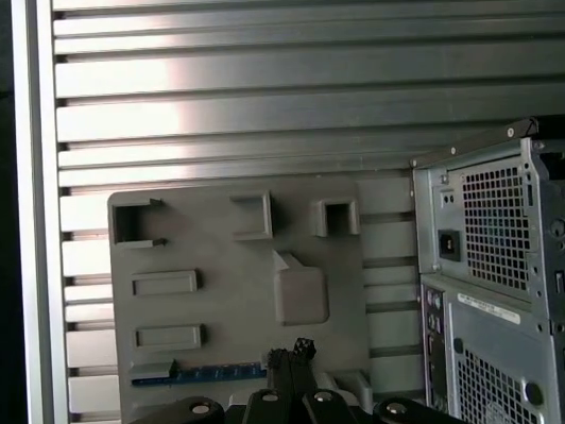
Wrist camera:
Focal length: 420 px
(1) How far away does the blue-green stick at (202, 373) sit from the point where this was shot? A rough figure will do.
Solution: 35 cm.
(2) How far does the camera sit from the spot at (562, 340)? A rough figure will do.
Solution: 21 cm.
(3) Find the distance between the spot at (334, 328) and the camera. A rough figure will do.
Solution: 37 cm.
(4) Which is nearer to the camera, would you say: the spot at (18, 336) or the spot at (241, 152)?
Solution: The spot at (241, 152).
